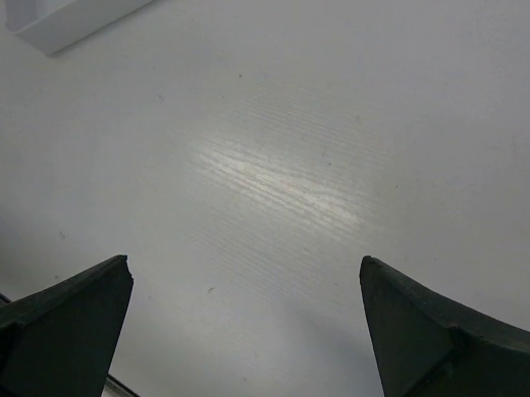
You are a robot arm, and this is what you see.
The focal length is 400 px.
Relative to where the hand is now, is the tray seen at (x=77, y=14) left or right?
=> left
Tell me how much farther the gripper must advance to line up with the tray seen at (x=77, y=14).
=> around 296 millimetres
